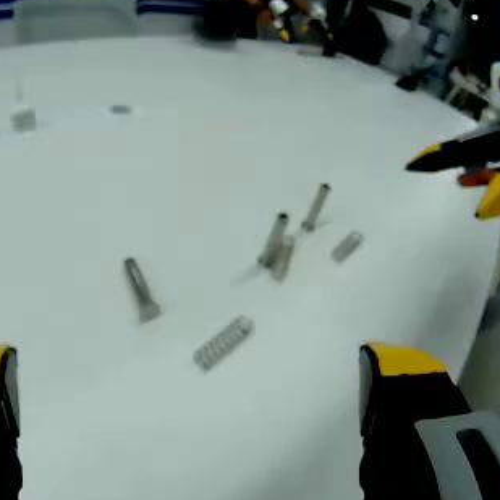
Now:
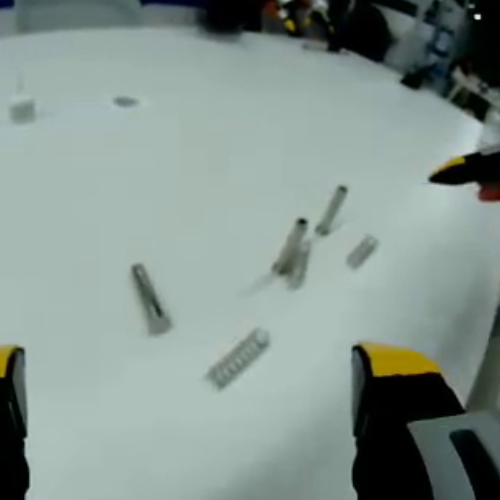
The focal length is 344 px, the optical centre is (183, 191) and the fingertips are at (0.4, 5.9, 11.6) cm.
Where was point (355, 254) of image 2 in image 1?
[340, 249]
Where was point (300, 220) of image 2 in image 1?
[281, 215]
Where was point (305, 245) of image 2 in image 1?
[288, 239]
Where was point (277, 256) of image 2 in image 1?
[262, 249]
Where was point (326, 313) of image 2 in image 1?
[310, 303]
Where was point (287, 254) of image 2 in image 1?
[271, 248]
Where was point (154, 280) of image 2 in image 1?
[145, 273]
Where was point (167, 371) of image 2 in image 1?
[156, 355]
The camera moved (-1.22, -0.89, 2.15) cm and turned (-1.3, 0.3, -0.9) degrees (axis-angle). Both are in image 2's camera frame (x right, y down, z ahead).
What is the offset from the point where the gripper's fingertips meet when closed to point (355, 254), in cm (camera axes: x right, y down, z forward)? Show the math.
In image 1: (340, 249)
Lens distortion: too large to triangulate
Depth by eye ≈ 31.8 cm
Right of the camera ≈ 17.6 cm
Down from the camera ≈ 6.5 cm
Offset = (right, down, depth) − fingertips = (17.6, 6.5, 31.8) − (0.4, 5.9, 11.6) = (17.2, 0.6, 20.2) cm
Is that point where the fingertips would close? no
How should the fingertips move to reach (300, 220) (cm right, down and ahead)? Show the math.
In image 1: (281, 215)
Lens distortion: too large to triangulate
Depth by eye ≈ 26.9 cm
Right of the camera ≈ 9.5 cm
Down from the camera ≈ 2.4 cm
Offset = (right, down, depth) − fingertips = (9.5, 2.4, 26.9) − (0.4, 5.9, 11.6) = (9.1, -3.5, 15.3) cm
Is that point where the fingertips would close? no
